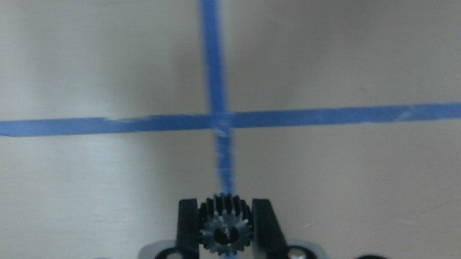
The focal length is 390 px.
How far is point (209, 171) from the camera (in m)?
0.233
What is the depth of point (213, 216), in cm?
14.6
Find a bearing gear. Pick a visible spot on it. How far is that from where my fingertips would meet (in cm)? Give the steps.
Where the fingertips would meet: at (224, 223), depth: about 16.0 cm
Bearing gear: at (226, 234), depth: about 14.7 cm
Forward = object depth - fingertip depth = 14.7 - 16.0 = -1.3 cm
Right of the fingertips: about 0.0 cm
Down from the fingertips: about -0.1 cm
Straight-line distance = sqrt(forward^2 + right^2 + down^2) = sqrt((-1.3)^2 + 0.0^2 + (-0.1)^2) = 1.3 cm
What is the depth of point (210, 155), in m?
0.229
